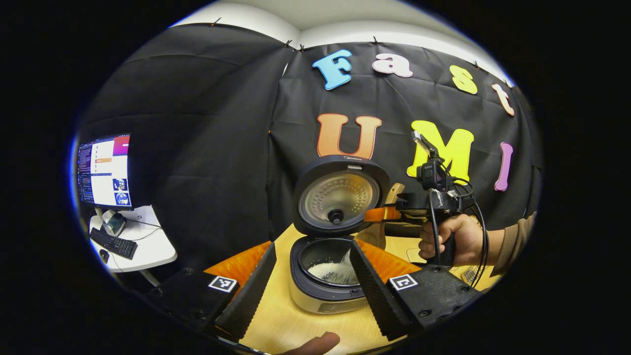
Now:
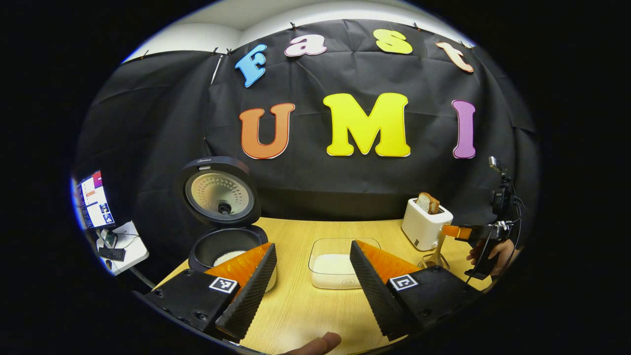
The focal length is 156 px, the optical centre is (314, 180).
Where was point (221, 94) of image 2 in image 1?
[295, 90]
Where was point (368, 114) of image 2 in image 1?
[445, 145]
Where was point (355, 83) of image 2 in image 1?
[438, 114]
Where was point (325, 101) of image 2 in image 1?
[413, 125]
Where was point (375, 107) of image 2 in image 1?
[451, 139]
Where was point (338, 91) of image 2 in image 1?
[424, 119]
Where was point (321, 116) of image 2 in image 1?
[406, 138]
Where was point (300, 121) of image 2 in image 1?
[386, 138]
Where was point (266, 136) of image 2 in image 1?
[348, 145]
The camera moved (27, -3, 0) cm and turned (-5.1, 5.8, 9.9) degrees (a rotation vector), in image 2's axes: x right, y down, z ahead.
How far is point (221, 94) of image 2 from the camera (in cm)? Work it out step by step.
In image 1: (295, 90)
Lens distortion: too large to triangulate
Estimated depth: about 66.8 cm
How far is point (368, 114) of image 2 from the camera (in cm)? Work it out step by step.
In image 1: (445, 145)
Lens distortion: too large to triangulate
Estimated depth: about 50.6 cm
